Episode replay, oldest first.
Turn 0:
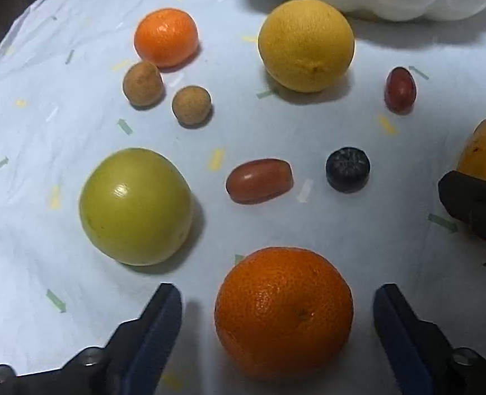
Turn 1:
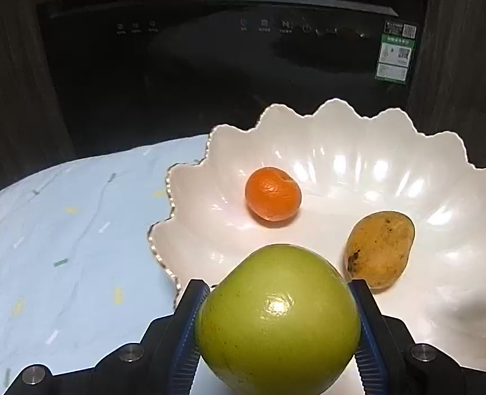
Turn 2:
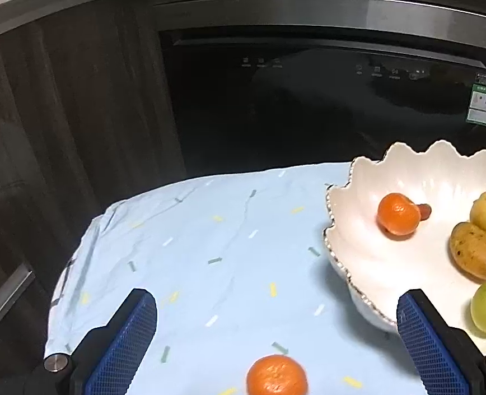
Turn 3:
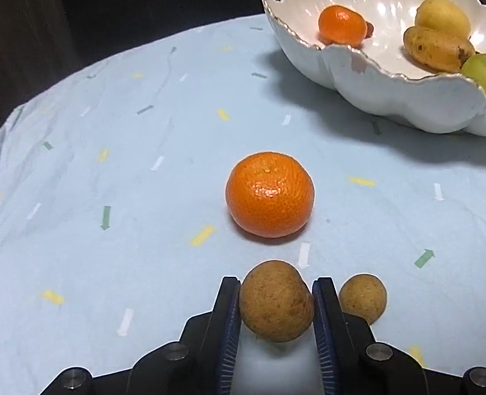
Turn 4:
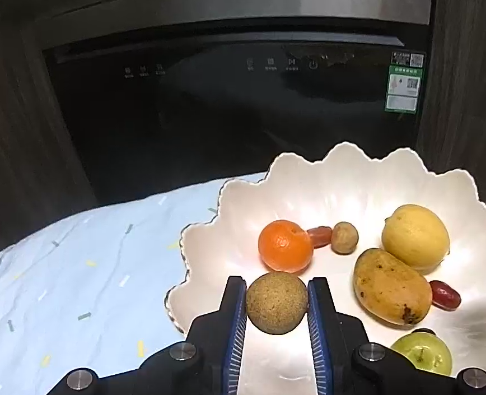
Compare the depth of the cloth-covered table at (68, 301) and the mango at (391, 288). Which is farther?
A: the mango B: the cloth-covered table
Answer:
B
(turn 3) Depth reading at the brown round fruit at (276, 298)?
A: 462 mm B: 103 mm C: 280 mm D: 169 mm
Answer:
B
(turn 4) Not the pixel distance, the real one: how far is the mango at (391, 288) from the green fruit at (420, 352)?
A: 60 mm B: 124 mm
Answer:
A
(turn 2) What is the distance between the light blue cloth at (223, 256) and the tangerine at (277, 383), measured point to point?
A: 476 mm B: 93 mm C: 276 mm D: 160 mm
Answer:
D
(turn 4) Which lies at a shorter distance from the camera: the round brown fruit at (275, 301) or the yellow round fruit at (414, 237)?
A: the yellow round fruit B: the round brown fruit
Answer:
B
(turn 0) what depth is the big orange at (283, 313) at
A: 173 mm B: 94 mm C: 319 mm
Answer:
B
